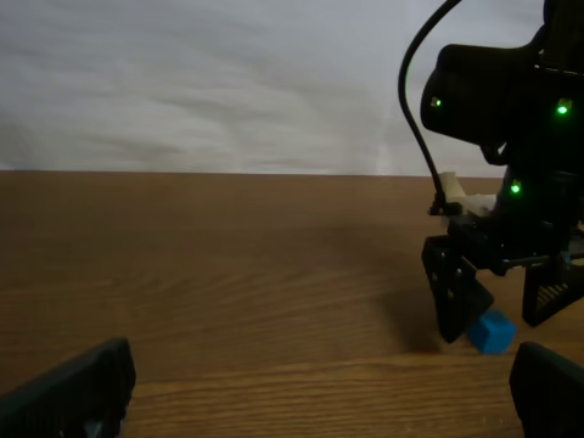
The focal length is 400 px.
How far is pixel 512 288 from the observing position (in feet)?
1.389

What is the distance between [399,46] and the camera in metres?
0.577

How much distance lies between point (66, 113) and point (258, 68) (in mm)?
275

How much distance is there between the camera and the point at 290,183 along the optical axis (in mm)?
626

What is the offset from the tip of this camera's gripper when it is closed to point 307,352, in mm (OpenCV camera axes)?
(7, 76, 235)

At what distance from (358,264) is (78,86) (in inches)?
17.53

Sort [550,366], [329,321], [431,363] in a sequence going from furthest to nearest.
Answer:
1. [329,321]
2. [431,363]
3. [550,366]

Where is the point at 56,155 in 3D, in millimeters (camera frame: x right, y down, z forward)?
(-342, -93, 596)

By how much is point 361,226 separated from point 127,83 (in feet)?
1.241

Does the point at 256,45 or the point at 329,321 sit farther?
the point at 256,45

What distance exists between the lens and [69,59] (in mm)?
534

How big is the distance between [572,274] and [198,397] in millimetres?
278

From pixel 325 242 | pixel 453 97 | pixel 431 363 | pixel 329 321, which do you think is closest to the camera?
pixel 453 97

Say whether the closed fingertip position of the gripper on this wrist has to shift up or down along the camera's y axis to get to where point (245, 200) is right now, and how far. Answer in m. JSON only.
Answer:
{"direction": "up", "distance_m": 0.063}

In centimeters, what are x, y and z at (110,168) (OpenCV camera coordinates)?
(-27.5, -7.7, 61.6)

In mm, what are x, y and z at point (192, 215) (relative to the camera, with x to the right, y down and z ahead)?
(-126, -4, 515)

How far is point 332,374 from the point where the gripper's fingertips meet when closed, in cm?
23.5

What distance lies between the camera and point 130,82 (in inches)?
21.97

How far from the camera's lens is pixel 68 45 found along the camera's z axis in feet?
1.722

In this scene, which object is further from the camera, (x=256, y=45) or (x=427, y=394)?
(x=256, y=45)

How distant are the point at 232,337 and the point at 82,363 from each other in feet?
0.876

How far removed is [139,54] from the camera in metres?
0.541

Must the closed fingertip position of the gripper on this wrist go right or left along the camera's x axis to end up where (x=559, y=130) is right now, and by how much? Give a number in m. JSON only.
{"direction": "right", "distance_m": 0.151}

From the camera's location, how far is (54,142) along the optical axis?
0.586 m

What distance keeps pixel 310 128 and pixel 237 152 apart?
122 mm

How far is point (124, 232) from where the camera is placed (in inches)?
18.52
